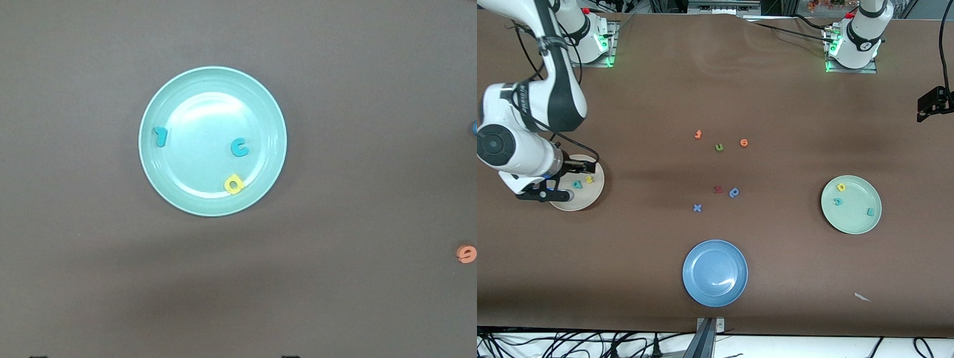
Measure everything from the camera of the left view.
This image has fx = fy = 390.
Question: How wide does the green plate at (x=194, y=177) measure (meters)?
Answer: ~0.198 metres

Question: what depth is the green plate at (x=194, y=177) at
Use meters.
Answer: ~0.549 metres

